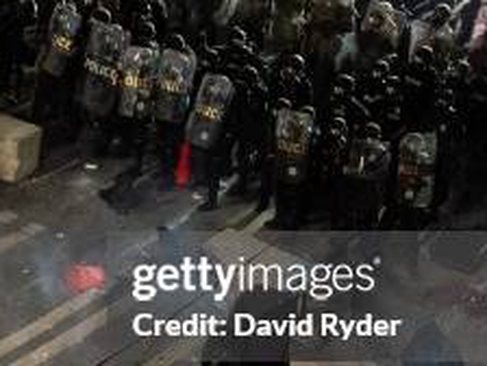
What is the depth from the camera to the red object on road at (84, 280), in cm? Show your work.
Edges: (67, 278), (106, 278)
True size across the line of sight ~ 34.2 cm
Size in the image = 106 - 67 = 39 px
Focal length ~ 1910 px
Distance = focal length * true size / size in the image = 1910 * 34.2 / 39 = 1674.9 cm
